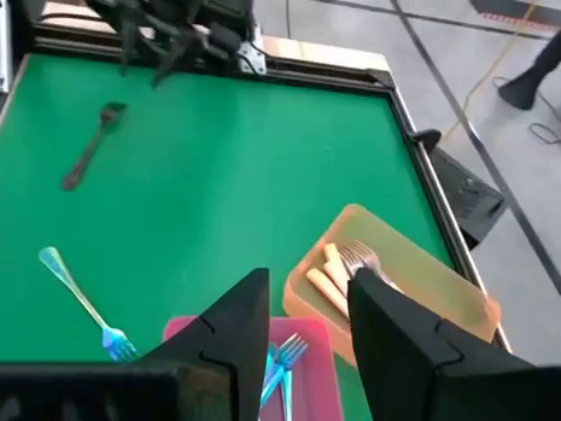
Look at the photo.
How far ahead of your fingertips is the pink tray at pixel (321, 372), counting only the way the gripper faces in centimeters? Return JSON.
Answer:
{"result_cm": 27.9}
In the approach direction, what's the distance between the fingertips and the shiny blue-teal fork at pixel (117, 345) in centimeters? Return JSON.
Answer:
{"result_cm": 27.9}
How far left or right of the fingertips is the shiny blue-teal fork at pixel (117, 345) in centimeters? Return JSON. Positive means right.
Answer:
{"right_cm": -19.1}
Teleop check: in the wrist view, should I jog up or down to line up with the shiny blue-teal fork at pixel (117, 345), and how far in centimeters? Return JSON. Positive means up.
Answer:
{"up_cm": -24.3}
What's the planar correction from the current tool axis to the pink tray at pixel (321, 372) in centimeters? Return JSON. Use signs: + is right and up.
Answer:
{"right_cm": 4.9, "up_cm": -28.1}
